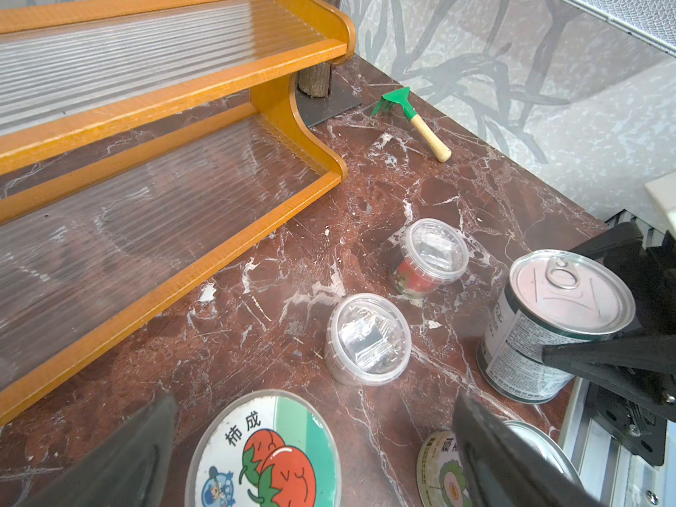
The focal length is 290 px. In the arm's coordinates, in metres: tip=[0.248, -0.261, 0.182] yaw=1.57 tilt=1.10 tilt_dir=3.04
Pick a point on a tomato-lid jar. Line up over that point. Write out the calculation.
Tomato-lid jar: pixel (267, 452)
Going straight down, the gripper lands at: (283, 437)
Gap right in the picture ≈ -0.009 m
Gap up in the picture ≈ -0.006 m
Picture right, in the arm's axes = (cos(yaw), sin(yaw)) = (cos(1.57), sin(1.57)) = (0.001, 1.000)
Picture up, in the arm's axes = (-sin(yaw), cos(yaw)) = (-1.000, 0.001)
Move = gap right × picture right + gap up × picture up = -0.009 × (0.001, 1.000) + (-0.006) × (-1.000, 0.001) = (0.006, -0.009) m
Goal = tip + move = (0.248, -0.261) + (0.006, -0.009) = (0.254, -0.270) m
Distance to move = √(0.006² + (-0.009)²) = 0.011 m
Lined up already (within 0.02 m)? 0.011 < 0.02, so yes
